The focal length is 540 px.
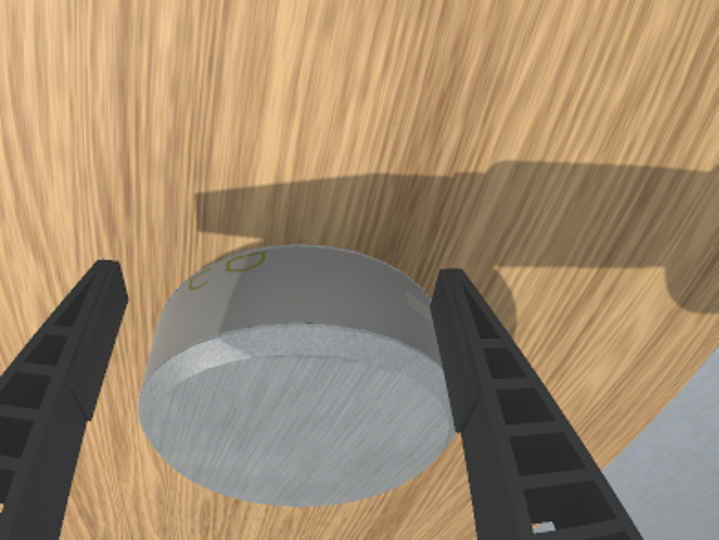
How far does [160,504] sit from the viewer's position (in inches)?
9.23

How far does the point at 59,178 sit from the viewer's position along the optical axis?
11.6 centimetres

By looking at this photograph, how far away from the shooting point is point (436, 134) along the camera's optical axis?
0.118 m

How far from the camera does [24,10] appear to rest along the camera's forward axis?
0.088m

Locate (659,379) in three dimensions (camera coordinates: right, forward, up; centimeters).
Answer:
(12.3, 19.7, -4.6)

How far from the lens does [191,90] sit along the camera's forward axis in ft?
0.347

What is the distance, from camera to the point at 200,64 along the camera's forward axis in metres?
0.102

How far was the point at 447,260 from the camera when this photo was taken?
0.470 ft

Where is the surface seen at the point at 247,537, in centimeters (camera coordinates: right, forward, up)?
(-5.6, 26.4, -14.5)

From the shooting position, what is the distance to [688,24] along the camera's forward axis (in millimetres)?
103

